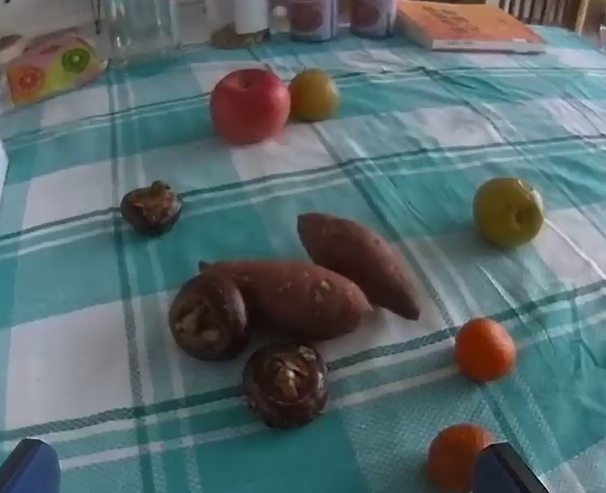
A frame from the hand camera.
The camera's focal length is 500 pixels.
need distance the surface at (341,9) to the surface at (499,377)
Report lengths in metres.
Approx. 0.621 m
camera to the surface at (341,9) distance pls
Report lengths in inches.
Approx. 27.3 in
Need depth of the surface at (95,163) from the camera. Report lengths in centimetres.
Approx. 40.7 cm
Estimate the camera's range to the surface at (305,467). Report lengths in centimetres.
Approx. 21.5 cm
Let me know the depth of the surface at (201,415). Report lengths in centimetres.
Approx. 23.5 cm
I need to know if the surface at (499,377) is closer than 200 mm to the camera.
No
